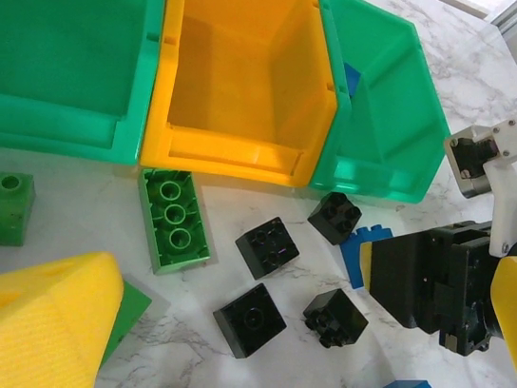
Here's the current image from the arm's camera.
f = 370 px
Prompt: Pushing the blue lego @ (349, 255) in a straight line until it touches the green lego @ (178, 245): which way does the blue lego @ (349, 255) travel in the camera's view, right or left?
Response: Left.

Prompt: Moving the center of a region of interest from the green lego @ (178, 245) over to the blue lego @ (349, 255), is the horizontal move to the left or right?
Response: Right.

